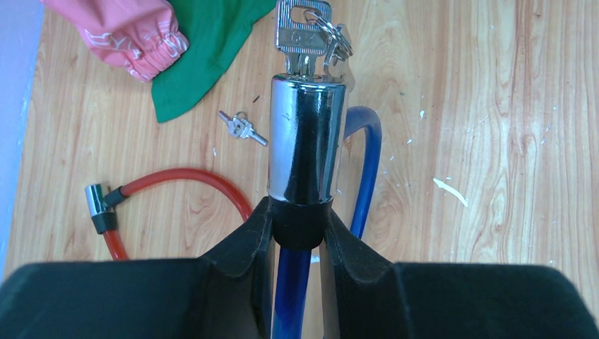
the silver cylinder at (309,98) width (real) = 22 mm
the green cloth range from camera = 338 mm
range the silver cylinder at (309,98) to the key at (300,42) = 20 mm
